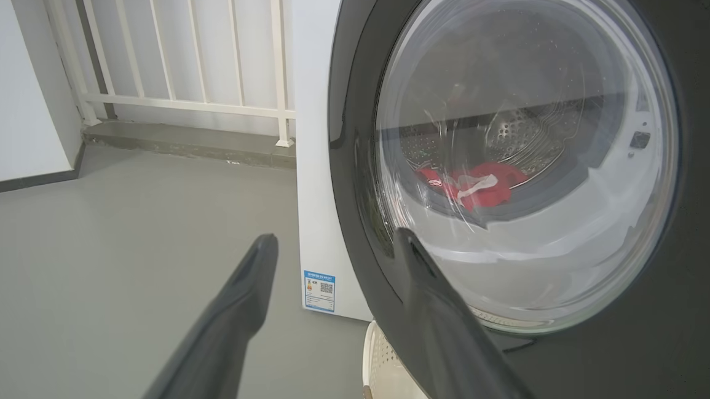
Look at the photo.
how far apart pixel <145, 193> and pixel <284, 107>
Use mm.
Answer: 579
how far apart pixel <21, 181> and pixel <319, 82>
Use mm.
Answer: 1290
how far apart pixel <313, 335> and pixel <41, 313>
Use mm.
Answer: 573
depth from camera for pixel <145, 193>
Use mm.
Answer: 1020
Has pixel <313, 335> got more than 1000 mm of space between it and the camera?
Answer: no
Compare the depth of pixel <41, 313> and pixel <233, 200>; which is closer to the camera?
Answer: pixel <41, 313>
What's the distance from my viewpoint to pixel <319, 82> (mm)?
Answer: 398
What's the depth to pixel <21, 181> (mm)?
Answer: 987
